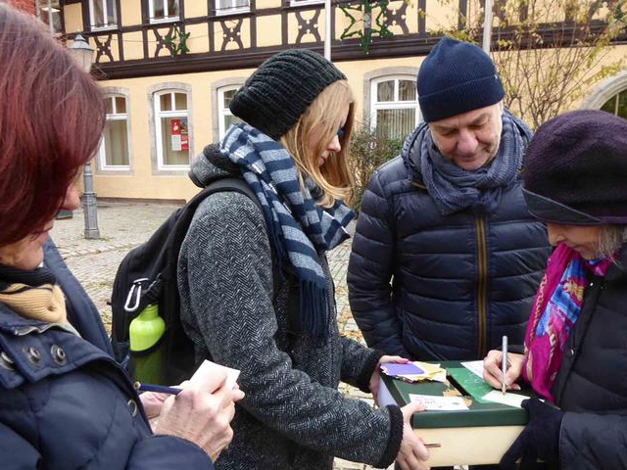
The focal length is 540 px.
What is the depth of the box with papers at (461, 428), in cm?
130.8
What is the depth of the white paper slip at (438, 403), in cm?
135.9
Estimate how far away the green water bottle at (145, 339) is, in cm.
134.3
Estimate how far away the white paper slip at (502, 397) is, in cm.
140.5
